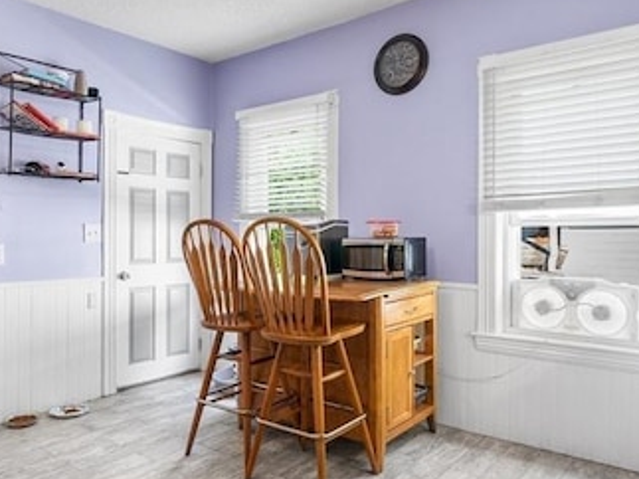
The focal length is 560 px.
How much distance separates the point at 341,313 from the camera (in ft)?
9.48

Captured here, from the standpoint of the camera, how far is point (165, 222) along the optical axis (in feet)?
14.3

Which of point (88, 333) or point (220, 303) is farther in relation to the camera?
point (88, 333)

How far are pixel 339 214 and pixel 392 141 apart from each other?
2.04 ft

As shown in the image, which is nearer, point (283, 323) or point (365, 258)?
point (283, 323)

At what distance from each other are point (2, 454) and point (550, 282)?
10.1 ft

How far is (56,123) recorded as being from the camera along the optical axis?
3496 millimetres

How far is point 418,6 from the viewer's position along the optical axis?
11.5 ft

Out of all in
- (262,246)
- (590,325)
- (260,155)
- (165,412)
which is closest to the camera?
(262,246)

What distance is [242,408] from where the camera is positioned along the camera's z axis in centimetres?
279

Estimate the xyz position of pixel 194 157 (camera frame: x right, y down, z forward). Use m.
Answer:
(-1.04, -0.68, 4.60)

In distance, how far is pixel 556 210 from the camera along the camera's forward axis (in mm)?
3001

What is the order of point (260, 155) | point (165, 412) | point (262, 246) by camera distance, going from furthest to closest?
point (260, 155) → point (165, 412) → point (262, 246)

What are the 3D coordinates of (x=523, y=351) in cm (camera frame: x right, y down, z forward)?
(110, 61, 307)

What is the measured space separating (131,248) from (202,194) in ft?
2.65

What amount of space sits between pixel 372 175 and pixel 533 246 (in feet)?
3.59

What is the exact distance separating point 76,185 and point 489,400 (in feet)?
9.76

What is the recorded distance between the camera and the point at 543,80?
304 centimetres

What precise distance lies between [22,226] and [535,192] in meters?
3.07

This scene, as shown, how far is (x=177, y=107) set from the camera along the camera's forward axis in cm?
444

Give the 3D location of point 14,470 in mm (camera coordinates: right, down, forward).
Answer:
(-1505, 1136, 2708)

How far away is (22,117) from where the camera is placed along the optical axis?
3.40 metres
